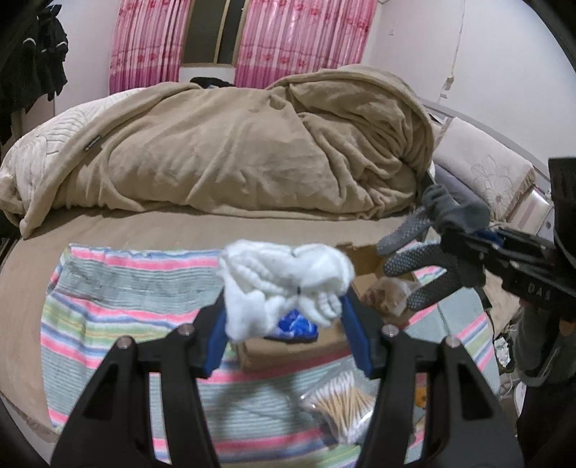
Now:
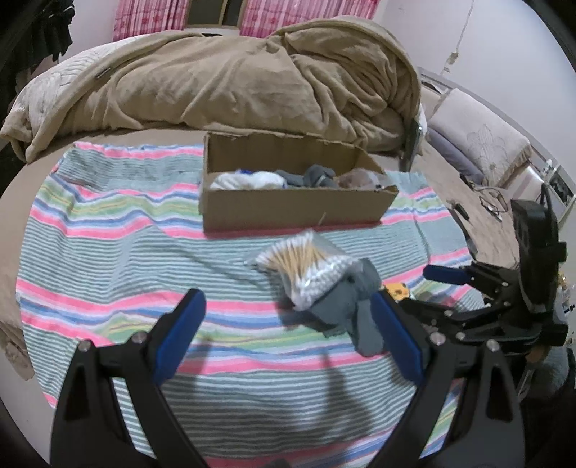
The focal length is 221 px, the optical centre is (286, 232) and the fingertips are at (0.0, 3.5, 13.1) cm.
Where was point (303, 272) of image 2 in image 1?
[349, 421]
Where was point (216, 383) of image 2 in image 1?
out of view
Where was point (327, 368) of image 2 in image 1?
out of view
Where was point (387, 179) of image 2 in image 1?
[419, 285]
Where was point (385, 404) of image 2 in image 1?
out of view
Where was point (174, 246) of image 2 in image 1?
[215, 394]
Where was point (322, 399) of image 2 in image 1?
out of view
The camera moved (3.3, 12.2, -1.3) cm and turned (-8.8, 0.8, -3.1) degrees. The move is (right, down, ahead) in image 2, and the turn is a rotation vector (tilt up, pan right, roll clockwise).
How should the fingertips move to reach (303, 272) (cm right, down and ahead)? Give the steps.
Match in image 1: (349, 421)
Lens distortion: too large to triangulate
Depth by eye ≈ 18.2 cm
Right of the camera = (x - centre x) * depth / focal length = (303 - 286) * 18.2 / 221 = 1.4 cm
Down from the camera = (y - centre y) * depth / focal length = (272 - 232) * 18.2 / 221 = 3.3 cm
From the fingertips = (right, down, depth) - fingertips = (1.4, 3.3, 18.2) - (0.0, 3.5, 13.1) = (1.4, -0.2, 5.1) cm
If I closed now, would that point be between the fingertips? no
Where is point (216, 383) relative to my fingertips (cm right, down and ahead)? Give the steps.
Match in image 1: out of view, so can't triangulate
Depth by eye ≈ 11.1 cm
Right of the camera ≈ -4.4 cm
Down from the camera ≈ 9.6 cm
From the fingertips = (right, down, depth) - fingertips = (-4.4, 9.6, 11.1) - (0.0, 3.5, 13.1) = (-4.4, 6.1, -2.0) cm
If I closed now, would that point be between the fingertips? no
